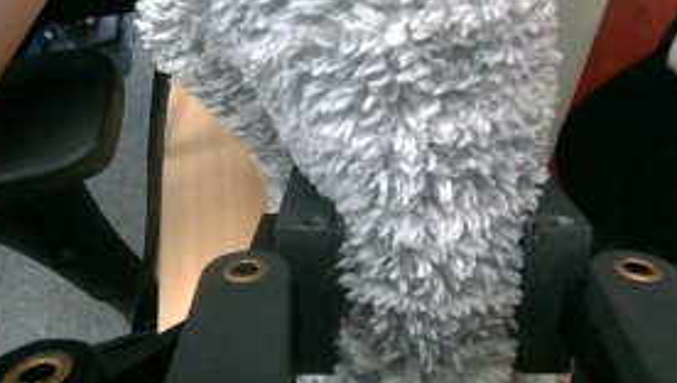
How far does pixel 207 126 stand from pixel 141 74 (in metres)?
1.06

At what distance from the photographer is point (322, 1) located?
7.2 cm

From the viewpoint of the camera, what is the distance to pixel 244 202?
14.20 inches

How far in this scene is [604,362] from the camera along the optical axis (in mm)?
68

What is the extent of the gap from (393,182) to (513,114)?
0.066 feet

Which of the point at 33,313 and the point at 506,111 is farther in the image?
the point at 33,313

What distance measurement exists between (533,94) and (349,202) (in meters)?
0.03

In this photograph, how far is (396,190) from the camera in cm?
7.7

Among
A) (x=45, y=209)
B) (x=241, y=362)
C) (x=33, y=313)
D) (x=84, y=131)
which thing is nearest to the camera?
(x=241, y=362)

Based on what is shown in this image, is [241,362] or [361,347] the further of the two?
[361,347]

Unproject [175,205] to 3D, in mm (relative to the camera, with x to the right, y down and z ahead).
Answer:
(-113, 9, 377)

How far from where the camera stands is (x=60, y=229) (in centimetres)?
38.6

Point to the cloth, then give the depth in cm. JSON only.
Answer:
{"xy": [401, 84], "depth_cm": 7.3}

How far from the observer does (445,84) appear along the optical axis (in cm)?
7.3

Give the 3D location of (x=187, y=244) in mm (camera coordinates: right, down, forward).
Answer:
(-99, 34, 361)

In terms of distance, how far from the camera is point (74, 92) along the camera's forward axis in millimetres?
300

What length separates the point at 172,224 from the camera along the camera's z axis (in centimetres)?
37.0
